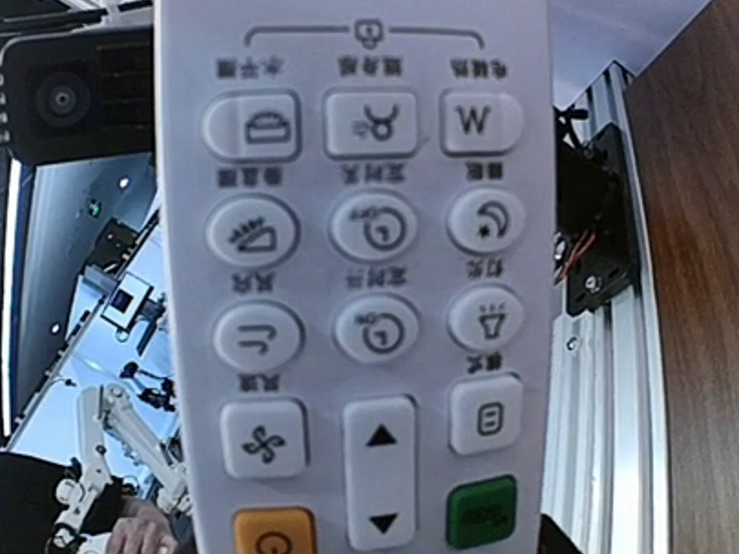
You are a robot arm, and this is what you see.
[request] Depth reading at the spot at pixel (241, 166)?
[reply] Approx. 6.3 cm.
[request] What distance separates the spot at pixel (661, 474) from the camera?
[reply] Approx. 29.9 cm.
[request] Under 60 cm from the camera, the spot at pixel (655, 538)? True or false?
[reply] True.
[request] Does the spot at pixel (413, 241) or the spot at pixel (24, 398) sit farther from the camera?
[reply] The spot at pixel (24, 398).
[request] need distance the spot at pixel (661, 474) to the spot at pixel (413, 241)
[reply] Approx. 30.0 cm.
